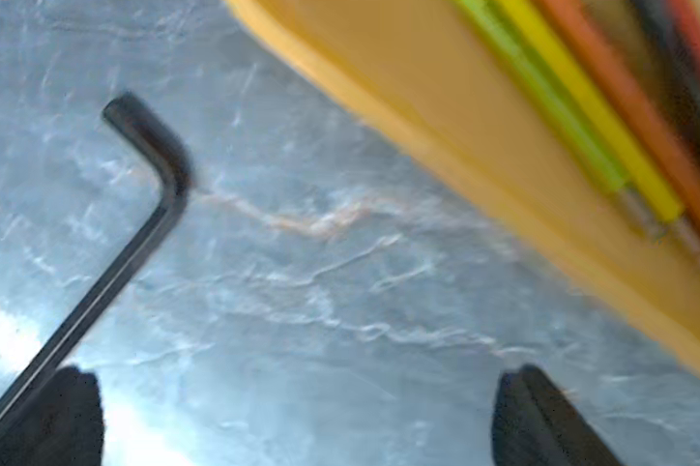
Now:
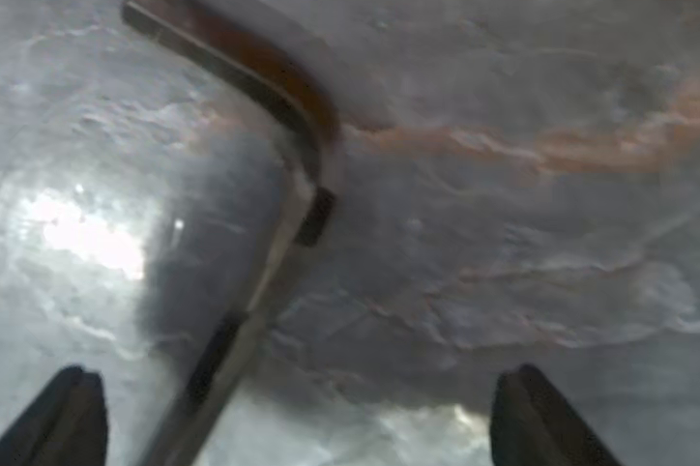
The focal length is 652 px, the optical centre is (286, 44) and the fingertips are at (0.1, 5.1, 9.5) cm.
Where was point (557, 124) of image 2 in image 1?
[284, 209]
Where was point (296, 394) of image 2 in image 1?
[137, 321]
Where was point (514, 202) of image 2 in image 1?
[260, 242]
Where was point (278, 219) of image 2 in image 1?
[149, 227]
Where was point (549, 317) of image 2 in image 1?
[265, 304]
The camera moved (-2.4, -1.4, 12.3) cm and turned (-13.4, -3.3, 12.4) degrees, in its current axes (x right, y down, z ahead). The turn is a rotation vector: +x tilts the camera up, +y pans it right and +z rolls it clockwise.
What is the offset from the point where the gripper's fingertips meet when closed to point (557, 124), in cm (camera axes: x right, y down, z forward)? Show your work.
Same point in image 1: (284, 209)
Lens distortion: small
Without the rotation = (284, 209) rotated by (13.4, 3.3, -12.4) degrees = (339, 47)
Shift in x = 339 - 557 = -218 px
Pixels from centre = 339 - 286 = 53 px
Depth = (focal length * move right - pixels from centre * move ahead) / shift = (652 * (-2.4) - 53 * 12.3) / (-218) = (-1564.8 - 651.9) / (-218) = -2216.7 / (-218) = 10.2 cm
Right of the camera = (x - centre x) * depth / focal length = (557 - 286) * 10.2 / 652 = 4.2 cm
Down from the camera = (y - centre y) * depth / focal length = (124 - 44) * 10.2 / 652 = 1.3 cm
Offset = (right, down, depth) - fingertips = (4.2, 1.3, 10.2) - (0.1, 5.1, 9.5) = (4.1, -3.8, 0.7) cm
Between the fingers? no
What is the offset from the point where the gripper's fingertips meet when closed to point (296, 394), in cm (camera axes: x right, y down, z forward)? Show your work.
Same point in image 1: (137, 321)
Lens distortion: small
Without the rotation = (137, 321) rotated by (13.4, 3.3, -12.4) degrees = (227, 173)
Shift in y = 173 - 394 = -221 px
Pixels from centre = 173 - 44 = 129 px
Depth = (focal length * move down - pixels from centre * move ahead) / shift = (652 * (-1.4) - 129 * 12.3) / (-221) = (-912.8 - 1586.7) / (-221) = -2499.5 / (-221) = 11.3 cm
Right of the camera ~ 0.2 cm
Down from the camera ~ 5.7 cm
Offset = (right, down, depth) - fingertips = (0.2, 5.7, 11.3) - (0.1, 5.1, 9.5) = (0.1, 0.6, 1.8) cm
Between the fingers? maybe
